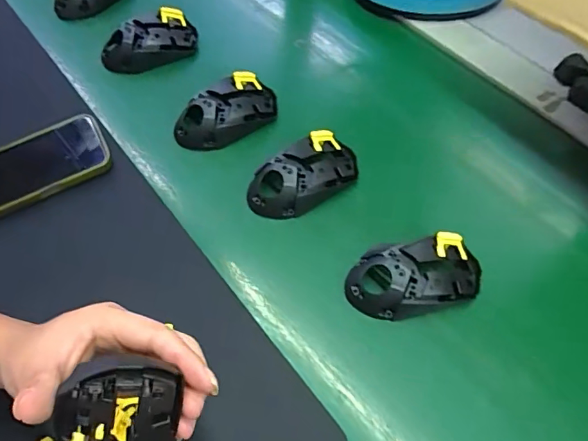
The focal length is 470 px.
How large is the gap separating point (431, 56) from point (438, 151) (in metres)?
0.107

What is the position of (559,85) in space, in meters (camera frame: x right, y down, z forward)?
(0.287, -0.143, 0.570)

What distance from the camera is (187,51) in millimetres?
589

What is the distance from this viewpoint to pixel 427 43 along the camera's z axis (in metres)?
0.607

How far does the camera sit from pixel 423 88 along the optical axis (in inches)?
22.85

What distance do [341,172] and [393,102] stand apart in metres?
0.158

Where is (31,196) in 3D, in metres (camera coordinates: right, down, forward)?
(-0.265, -0.023, 0.459)

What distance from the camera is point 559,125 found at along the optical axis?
1.803ft

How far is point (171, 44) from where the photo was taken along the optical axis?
0.575 metres

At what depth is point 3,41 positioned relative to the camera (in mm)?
581

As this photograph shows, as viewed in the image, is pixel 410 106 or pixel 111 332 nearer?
pixel 111 332

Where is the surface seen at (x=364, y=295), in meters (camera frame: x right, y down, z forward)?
(0.061, 0.068, 0.416)

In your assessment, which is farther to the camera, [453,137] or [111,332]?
[453,137]

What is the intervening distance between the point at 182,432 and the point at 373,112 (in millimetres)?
468

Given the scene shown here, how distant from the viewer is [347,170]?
49.2 cm

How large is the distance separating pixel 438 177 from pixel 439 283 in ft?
0.691

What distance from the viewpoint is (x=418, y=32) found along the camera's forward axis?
619mm

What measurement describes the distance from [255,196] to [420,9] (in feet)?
1.056

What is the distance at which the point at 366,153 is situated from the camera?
0.612 m

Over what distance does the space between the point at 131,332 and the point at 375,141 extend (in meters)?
0.432
